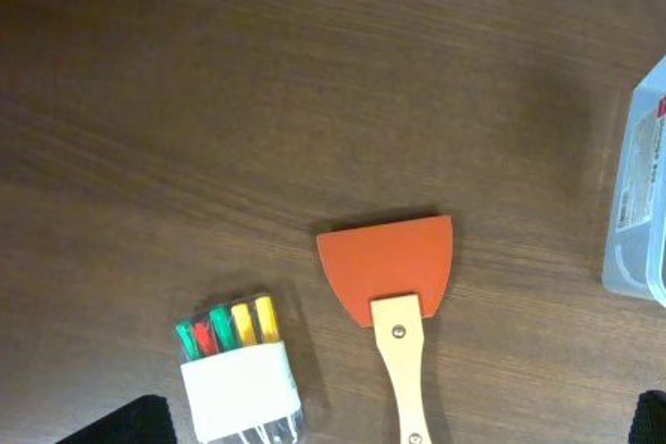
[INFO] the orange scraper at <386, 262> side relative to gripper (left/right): Left.
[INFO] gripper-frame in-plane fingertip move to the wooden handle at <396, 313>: 1 cm left / 12 cm down.
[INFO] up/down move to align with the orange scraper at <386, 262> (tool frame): 9 cm down.
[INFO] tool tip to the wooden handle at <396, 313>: 25 cm.
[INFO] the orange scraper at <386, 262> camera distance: 35 cm.
